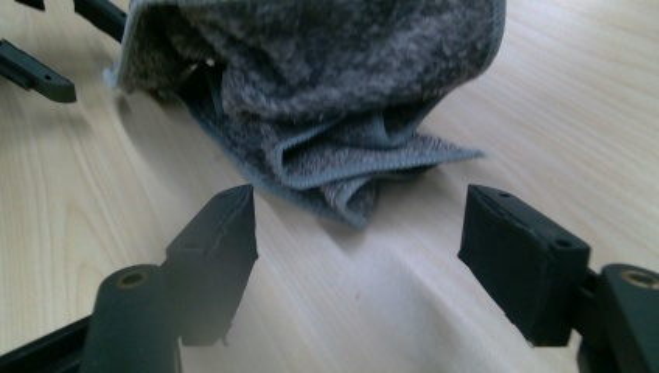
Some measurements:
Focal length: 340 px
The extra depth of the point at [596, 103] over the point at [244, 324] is 2 in.
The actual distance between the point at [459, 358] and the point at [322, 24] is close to 5 in.
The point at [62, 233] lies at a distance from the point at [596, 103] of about 11 in.
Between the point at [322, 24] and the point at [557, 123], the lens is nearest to the point at [322, 24].
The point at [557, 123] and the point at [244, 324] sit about 7 in from each other.
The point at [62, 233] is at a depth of 7 in.
